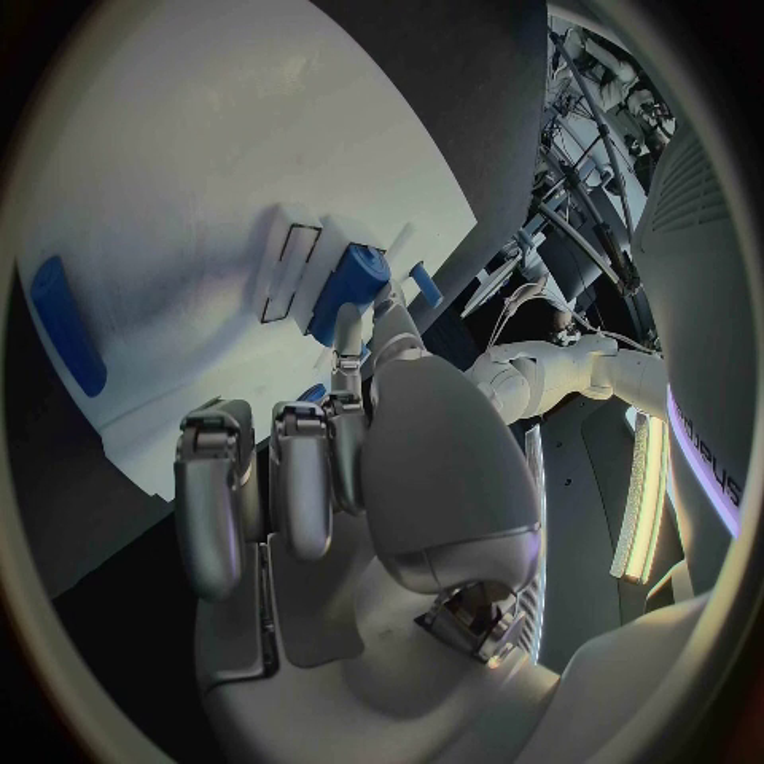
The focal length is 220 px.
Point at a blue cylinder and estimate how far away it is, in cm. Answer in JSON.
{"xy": [362, 271], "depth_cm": 11.6}
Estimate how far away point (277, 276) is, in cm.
10.0
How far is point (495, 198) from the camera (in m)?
0.235
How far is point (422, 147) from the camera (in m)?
0.104
